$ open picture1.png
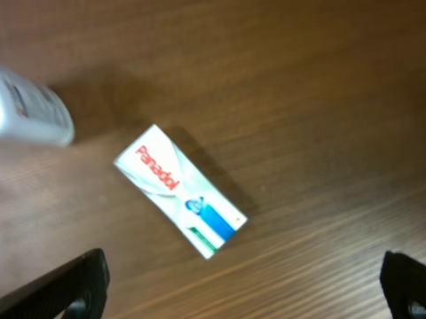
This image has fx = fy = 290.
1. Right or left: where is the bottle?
left
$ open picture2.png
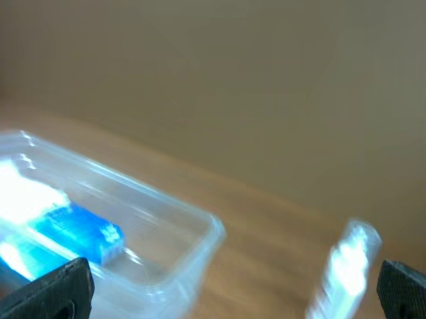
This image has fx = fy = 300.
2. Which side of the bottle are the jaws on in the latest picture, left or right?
left
